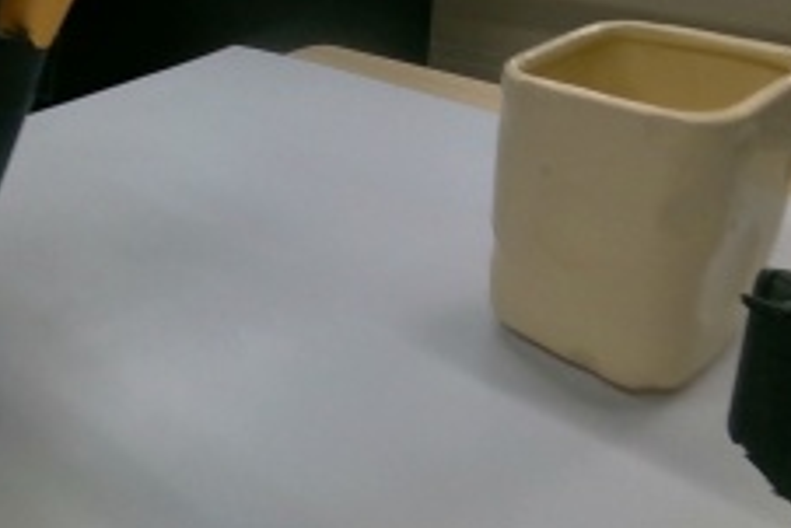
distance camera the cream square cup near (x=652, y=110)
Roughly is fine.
9 inches

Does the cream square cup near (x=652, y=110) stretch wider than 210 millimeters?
no

